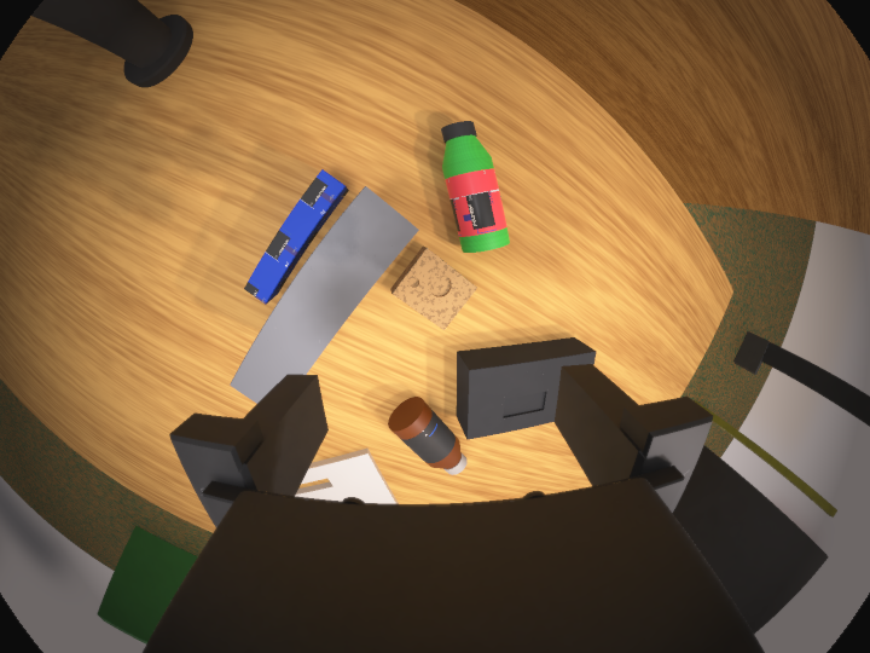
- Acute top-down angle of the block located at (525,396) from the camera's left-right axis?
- 1°.
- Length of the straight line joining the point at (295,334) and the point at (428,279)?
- 5.6 in.
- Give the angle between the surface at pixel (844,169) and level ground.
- 90°.
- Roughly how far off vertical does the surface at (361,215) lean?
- 90°.
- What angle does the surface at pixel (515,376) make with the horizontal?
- 0°.
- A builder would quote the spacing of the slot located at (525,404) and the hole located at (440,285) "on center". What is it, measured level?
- 6.1 in.
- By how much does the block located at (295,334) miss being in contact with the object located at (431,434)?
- 4.6 in.
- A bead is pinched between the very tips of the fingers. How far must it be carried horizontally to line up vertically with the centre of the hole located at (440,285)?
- 1.6 in.
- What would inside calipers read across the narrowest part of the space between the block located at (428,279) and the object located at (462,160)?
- 0.7 in.
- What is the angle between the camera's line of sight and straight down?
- 22°.
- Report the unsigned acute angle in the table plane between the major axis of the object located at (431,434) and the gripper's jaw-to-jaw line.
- 58°.
